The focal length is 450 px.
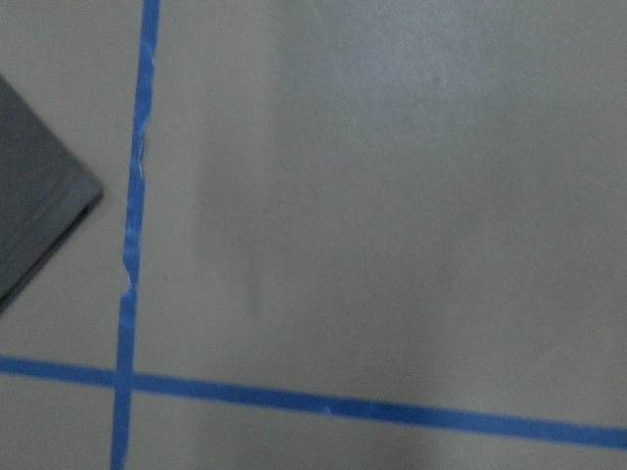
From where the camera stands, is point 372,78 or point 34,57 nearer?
point 372,78

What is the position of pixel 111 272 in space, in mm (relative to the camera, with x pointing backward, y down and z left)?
(-249, 22, 112)

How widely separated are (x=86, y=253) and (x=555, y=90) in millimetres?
257

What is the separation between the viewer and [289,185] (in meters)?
0.236

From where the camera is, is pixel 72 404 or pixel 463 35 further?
pixel 72 404

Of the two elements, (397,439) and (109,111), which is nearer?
(397,439)

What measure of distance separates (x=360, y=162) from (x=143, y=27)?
142 mm

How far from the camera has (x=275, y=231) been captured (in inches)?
9.33

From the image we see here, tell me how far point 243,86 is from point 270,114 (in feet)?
0.070

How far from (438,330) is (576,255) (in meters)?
0.075

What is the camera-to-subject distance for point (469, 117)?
0.743 feet

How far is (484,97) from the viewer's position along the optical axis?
225 mm

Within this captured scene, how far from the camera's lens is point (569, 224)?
217mm

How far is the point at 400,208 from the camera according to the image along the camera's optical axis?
228 millimetres

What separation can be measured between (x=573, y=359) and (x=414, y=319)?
7.8cm

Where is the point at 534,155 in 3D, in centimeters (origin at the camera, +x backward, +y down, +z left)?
(-21.9, -3.8, -10.6)

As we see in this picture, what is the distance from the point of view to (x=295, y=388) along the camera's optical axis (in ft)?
0.769

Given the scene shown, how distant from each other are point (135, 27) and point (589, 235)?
0.851 ft

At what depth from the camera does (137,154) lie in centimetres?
24.8

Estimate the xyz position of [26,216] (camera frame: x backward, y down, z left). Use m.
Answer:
(-0.256, -0.009, 0.163)

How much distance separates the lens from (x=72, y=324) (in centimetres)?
25.1
